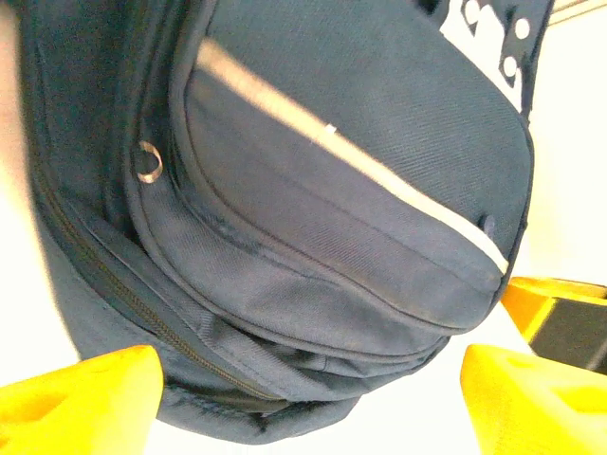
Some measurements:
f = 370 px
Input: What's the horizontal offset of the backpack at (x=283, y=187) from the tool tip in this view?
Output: Left by 1.1 cm
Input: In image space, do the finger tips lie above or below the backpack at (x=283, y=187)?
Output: Below
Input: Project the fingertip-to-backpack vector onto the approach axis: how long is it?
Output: Approximately 7.3 cm
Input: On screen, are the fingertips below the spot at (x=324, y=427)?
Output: No
